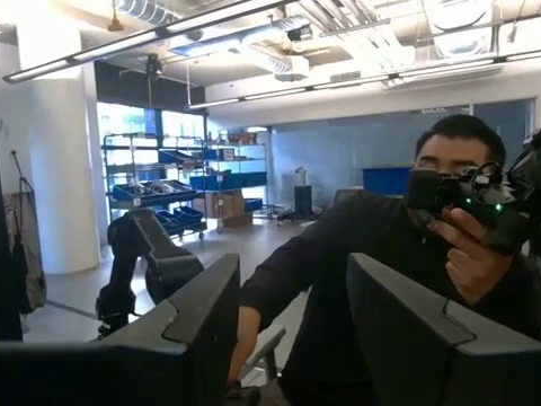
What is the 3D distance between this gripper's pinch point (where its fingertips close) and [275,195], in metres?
5.35

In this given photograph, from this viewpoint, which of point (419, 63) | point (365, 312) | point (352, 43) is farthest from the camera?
point (419, 63)

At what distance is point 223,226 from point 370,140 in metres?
2.47

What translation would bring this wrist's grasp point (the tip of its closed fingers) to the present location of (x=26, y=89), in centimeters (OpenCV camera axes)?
(-258.4, -121.5, 368.7)

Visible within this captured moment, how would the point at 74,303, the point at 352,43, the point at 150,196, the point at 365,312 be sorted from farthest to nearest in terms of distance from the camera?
the point at 150,196 > the point at 352,43 > the point at 74,303 > the point at 365,312

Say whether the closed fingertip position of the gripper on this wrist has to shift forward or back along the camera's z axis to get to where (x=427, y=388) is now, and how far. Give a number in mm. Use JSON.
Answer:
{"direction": "back", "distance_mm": 44}

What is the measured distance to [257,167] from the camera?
5491 millimetres

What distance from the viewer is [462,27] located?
3.62m

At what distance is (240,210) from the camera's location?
562.5cm

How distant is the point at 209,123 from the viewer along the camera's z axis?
218.92 inches

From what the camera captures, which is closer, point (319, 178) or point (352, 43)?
point (352, 43)

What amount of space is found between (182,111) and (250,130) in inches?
40.90

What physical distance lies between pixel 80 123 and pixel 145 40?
1623 millimetres

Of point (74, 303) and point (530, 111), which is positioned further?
point (530, 111)

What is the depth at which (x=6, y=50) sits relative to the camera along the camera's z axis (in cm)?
370.9

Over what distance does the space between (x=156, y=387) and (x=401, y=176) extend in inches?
94.95

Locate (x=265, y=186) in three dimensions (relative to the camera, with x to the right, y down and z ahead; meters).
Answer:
(-0.079, -0.245, 5.520)

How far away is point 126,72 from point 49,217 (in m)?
2.21

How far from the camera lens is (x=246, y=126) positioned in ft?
17.98

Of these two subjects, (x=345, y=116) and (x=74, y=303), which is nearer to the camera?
(x=74, y=303)

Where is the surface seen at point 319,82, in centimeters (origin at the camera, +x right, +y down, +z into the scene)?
(67.0, -164.5, 502.9)

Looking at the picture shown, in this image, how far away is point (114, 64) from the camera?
482.3 cm

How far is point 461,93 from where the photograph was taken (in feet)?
15.30

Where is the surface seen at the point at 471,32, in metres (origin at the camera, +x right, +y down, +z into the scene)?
(2.110, -1.792, 3.842)

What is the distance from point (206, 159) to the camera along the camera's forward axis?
5477 millimetres

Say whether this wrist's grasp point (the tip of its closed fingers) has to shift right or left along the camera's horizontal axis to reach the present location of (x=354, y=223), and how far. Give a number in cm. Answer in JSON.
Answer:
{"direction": "right", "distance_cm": 15.7}

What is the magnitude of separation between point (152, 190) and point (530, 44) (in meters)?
4.77
